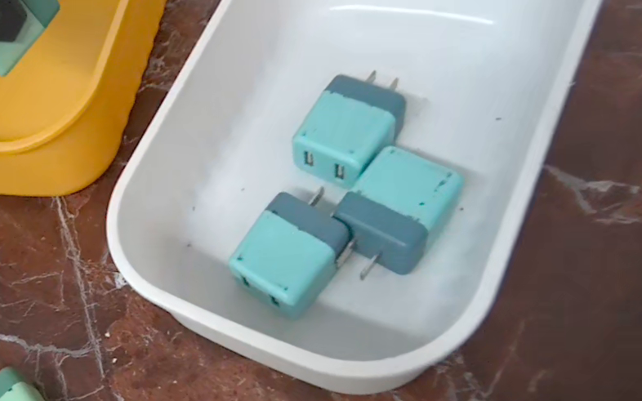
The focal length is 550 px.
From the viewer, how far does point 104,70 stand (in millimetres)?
299

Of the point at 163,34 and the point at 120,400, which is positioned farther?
the point at 163,34

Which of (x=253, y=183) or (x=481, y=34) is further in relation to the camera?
(x=481, y=34)

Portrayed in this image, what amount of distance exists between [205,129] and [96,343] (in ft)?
0.423

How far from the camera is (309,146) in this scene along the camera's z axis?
0.311 metres

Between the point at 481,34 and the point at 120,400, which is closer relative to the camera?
the point at 120,400

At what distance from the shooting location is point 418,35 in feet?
1.242

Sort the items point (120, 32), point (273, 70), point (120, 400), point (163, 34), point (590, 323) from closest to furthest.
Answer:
point (120, 400)
point (590, 323)
point (120, 32)
point (273, 70)
point (163, 34)

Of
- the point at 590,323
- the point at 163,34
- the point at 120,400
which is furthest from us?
the point at 163,34

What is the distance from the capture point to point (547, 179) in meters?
0.327

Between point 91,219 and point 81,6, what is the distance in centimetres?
18.8

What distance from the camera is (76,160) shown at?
0.308 meters

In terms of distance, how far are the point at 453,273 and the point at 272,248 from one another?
8.4 cm

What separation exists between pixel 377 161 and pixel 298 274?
0.225ft

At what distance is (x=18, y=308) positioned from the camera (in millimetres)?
294

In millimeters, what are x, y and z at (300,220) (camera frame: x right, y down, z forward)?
(-12, 9, 284)

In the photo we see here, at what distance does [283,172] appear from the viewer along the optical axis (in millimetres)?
334

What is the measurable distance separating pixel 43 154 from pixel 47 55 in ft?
0.487

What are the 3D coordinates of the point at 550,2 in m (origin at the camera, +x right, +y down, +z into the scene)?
(0.102, -0.086, 0.341)

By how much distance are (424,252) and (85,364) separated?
0.182 m

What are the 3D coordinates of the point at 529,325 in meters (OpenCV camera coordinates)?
(0.087, 0.054, 0.287)

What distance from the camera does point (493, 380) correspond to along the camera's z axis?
273 mm

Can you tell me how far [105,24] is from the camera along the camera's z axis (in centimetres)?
41.3
